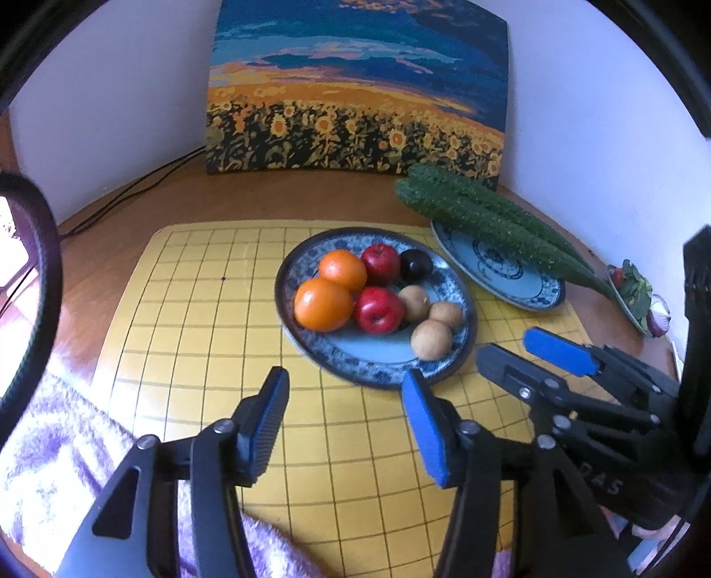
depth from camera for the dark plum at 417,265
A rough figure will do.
The camera is 201 mm from the dark plum at 417,265.
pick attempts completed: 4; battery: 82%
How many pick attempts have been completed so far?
4 pick attempts have been completed.
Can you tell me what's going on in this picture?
Black gripper jaws with blue pads are in front of a table with a yellow grid mat, a patterned plate of round produce, long green vegetables on another plate, and a sunflower painting behind them.
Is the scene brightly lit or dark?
Brightly lit.
